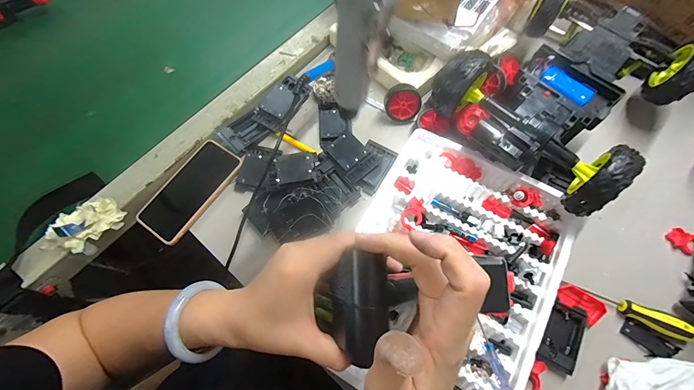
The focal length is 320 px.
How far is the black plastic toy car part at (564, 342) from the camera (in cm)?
40.7
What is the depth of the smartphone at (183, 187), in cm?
49.7
